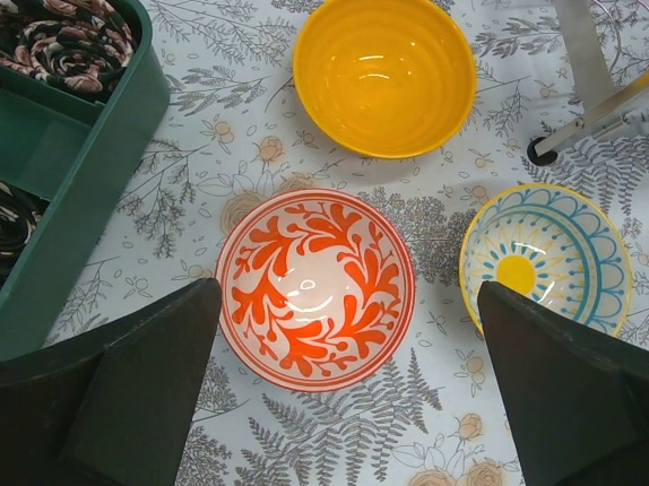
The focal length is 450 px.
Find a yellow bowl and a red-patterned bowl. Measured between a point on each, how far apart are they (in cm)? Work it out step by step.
Yellow bowl: at (386, 77), depth ≈ 33.6 cm
Red-patterned bowl: at (314, 275), depth ≈ 29.5 cm
Offset in the image plane ≈ 15.5 cm
Depth offset = 33.6 − 29.5 = 4.1 cm
Straight-line distance = √(offset in the image plane² + depth offset²) = √(15.5² + 4.1²) = 16.0 cm
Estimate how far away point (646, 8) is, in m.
0.397
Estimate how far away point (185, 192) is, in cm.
31.8
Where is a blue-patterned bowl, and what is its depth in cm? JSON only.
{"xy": [541, 241], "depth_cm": 33.4}
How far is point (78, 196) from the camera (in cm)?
24.3
